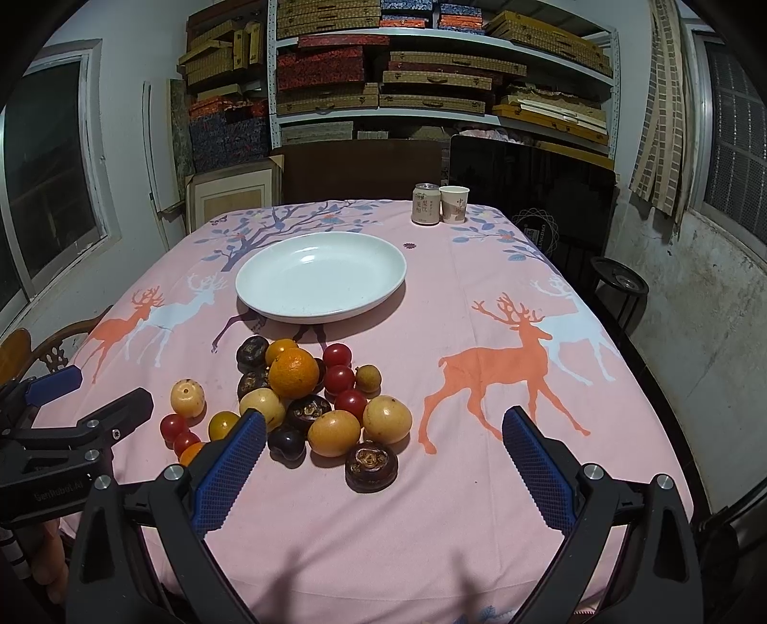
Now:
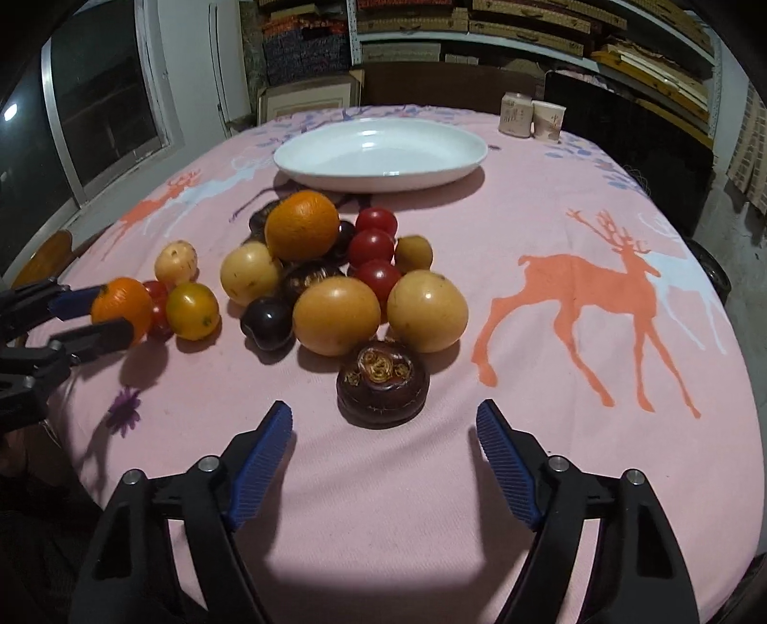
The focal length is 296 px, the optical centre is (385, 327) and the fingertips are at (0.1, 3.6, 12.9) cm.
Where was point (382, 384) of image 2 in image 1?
[373, 467]
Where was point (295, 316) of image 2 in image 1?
[312, 439]
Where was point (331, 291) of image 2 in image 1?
[331, 421]
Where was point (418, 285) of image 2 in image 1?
[381, 408]
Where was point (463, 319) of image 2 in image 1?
[409, 422]
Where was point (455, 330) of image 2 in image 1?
[406, 429]
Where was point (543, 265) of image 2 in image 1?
[456, 362]
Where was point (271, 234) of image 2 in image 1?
[276, 384]
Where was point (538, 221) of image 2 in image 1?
[450, 322]
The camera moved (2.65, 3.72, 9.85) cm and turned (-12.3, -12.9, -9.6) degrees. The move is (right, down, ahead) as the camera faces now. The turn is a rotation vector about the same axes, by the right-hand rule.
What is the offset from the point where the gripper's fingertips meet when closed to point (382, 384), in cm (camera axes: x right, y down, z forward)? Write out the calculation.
Same point in image 1: (373, 467)
Lens distortion: too large to triangulate
Depth ~ 12.4 cm
Right of the camera = (x - centre x) * depth / focal length = (382 - 385) * 12.4 / 296 = -0.1 cm
Down from the camera = (y - centre y) * depth / focal length = (384 - 327) * 12.4 / 296 = 2.4 cm
Offset = (right, down, depth) - fingertips = (-0.1, 2.4, 12.4) - (0.1, 3.6, 12.9) = (-0.2, -1.2, -0.5) cm
If I closed now, would that point be between the fingertips? maybe
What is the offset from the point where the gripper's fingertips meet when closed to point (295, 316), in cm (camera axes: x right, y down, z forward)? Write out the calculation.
Same point in image 1: (312, 439)
Lens distortion: too large to triangulate
Depth ~ 14.0 cm
Right of the camera ~ -4.4 cm
Down from the camera ~ -0.6 cm
Offset = (right, down, depth) - fingertips = (-4.4, -0.6, 14.0) - (0.1, 3.6, 12.9) = (-4.5, -4.2, 1.1) cm
If I closed now, would that point be between the fingertips? no
